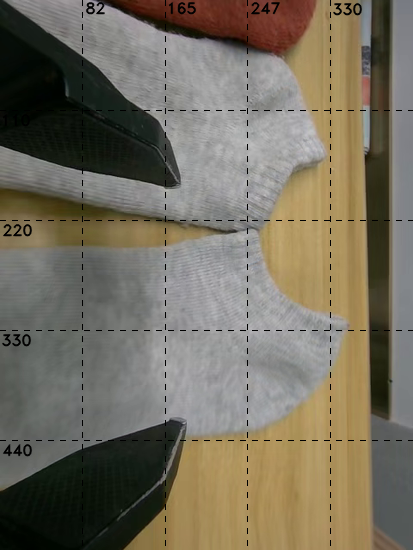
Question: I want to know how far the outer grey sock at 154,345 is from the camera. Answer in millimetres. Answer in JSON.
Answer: {"answer_mm": 134}

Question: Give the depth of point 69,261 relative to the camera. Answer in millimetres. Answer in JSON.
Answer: {"answer_mm": 122}

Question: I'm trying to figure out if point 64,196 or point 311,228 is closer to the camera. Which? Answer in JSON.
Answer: {"answer": "point 64,196"}

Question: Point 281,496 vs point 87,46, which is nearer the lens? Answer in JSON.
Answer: {"answer": "point 87,46"}

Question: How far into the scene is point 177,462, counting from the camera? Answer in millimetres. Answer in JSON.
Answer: {"answer_mm": 89}

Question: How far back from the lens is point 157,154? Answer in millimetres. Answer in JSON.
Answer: {"answer_mm": 78}

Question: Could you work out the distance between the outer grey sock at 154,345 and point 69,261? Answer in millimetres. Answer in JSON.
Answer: {"answer_mm": 46}

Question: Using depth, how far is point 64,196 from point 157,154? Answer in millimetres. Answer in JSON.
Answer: {"answer_mm": 56}

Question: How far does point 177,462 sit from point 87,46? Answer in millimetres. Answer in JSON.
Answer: {"answer_mm": 141}

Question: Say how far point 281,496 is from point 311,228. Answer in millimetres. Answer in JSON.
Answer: {"answer_mm": 142}

